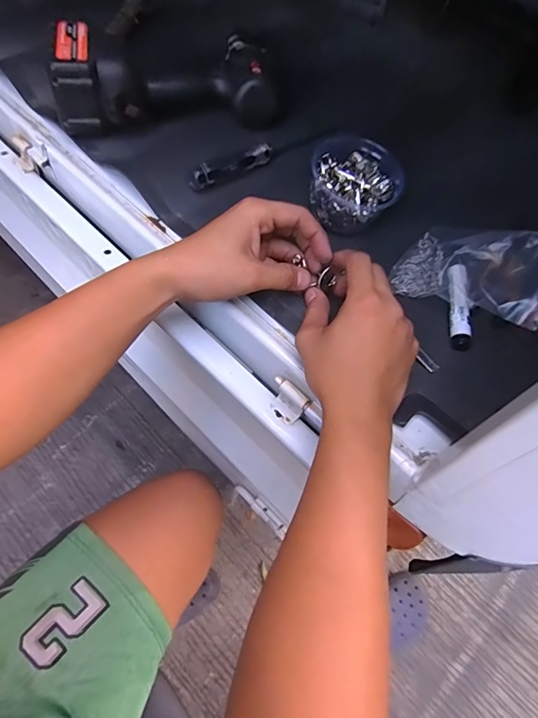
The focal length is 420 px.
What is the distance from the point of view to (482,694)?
0.878 meters

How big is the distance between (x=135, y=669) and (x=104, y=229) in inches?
19.49

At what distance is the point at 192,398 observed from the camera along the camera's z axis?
0.611 m

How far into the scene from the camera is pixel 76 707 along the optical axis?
416mm

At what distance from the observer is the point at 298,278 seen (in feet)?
1.241

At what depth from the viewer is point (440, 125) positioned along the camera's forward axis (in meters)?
0.628

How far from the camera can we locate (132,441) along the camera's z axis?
1.097m

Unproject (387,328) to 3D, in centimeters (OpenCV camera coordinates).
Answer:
(8.9, -2.3, 31.9)

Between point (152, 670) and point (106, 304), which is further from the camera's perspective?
point (152, 670)

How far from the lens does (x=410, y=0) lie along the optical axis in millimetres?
674

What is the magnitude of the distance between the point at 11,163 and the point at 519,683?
130.4 centimetres

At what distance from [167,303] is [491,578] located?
1.060 m

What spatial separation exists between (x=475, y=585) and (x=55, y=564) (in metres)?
0.942

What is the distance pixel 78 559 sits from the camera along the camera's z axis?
0.478 m

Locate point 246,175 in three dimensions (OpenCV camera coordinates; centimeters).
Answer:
(-2.6, -21.1, 48.6)

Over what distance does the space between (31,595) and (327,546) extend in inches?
14.52

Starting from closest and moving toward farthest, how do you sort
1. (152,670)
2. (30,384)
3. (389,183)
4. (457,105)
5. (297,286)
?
(30,384) → (297,286) → (389,183) → (152,670) → (457,105)

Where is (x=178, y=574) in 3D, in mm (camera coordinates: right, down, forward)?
(-115, 273, 536)

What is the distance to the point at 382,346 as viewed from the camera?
31.5 cm

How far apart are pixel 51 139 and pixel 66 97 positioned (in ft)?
0.224

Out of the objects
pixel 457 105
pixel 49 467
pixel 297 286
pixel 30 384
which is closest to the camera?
pixel 30 384

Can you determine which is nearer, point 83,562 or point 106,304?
point 106,304

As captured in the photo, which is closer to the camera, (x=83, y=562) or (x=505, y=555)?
(x=505, y=555)
